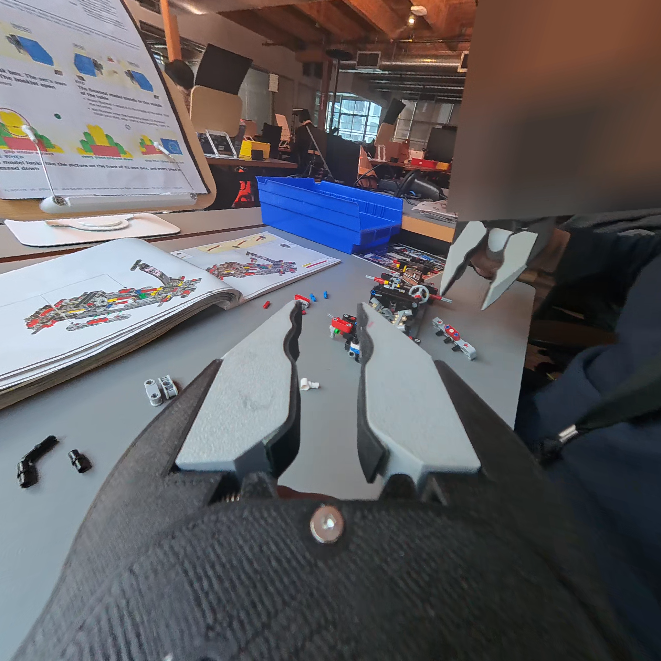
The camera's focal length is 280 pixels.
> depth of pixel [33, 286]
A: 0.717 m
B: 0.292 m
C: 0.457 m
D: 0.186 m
B
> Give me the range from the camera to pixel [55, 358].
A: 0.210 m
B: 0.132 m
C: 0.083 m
A
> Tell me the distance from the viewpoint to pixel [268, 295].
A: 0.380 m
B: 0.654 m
A
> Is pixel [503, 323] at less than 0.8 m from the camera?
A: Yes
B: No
A
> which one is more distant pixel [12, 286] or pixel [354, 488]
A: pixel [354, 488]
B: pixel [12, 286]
B
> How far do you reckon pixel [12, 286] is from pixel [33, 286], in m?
0.017 m
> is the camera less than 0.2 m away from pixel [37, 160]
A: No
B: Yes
A
